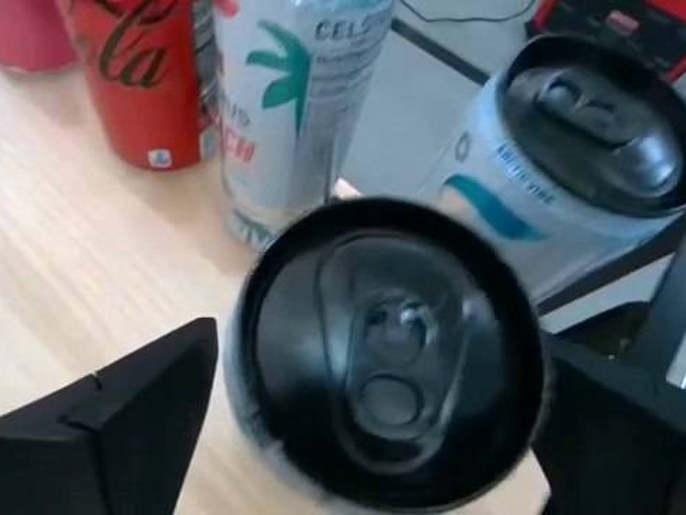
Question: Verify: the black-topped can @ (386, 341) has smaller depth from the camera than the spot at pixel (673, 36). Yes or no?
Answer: Yes.

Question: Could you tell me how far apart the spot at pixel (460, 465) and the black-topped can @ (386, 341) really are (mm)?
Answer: 23

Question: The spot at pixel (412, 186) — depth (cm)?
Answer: 143.4

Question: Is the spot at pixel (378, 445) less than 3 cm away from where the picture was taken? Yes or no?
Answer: No.

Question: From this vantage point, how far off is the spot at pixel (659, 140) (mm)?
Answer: 121

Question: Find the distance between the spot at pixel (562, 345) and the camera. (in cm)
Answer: 9.2

